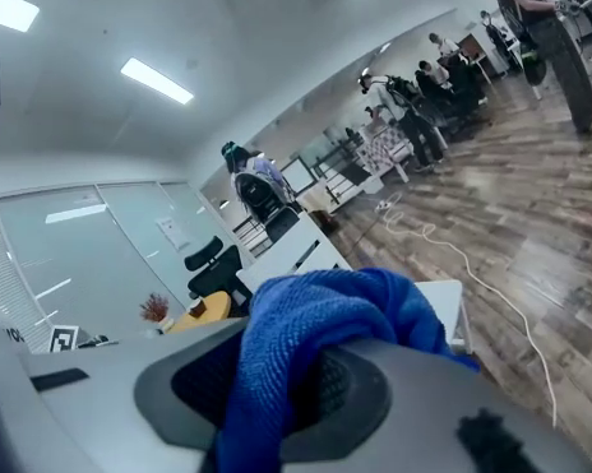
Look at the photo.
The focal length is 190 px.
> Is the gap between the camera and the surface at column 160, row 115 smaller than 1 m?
no
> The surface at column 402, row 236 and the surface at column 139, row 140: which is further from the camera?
the surface at column 139, row 140
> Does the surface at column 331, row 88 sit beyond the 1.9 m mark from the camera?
yes
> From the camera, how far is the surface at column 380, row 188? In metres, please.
3.0 m
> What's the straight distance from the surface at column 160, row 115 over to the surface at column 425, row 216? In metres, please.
3.8 m
